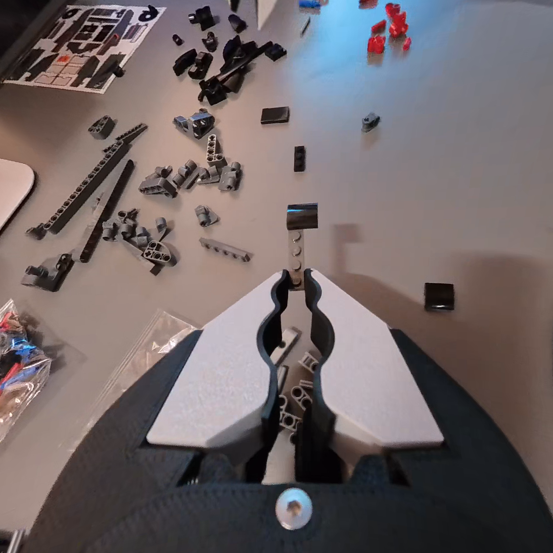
lens-to-point (229, 320) distance: 99 mm
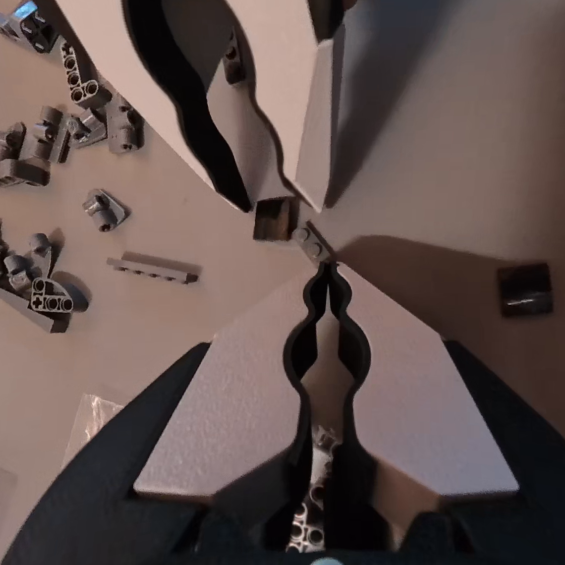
lens-to-point (175, 146) distance: 142 mm
